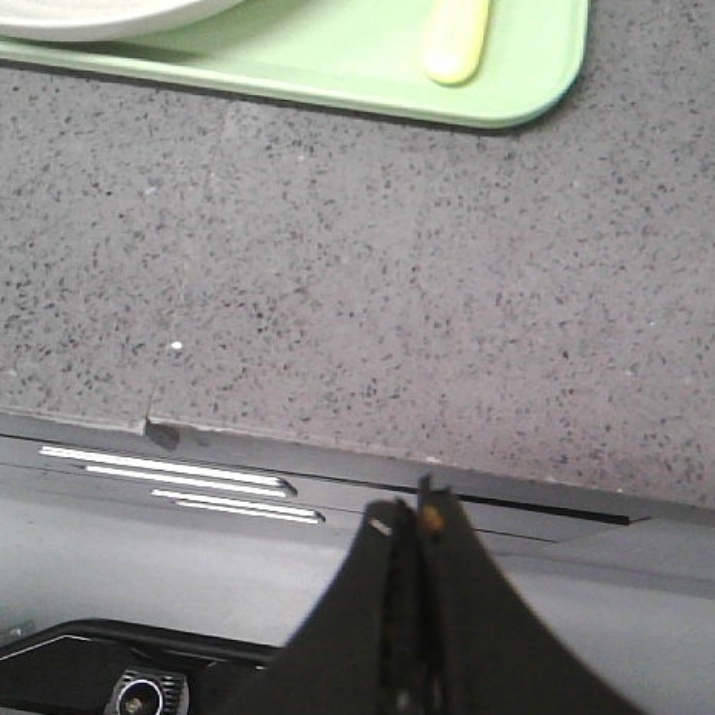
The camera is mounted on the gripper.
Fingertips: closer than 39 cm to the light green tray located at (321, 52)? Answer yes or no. Yes.
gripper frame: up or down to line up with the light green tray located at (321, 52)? Up.
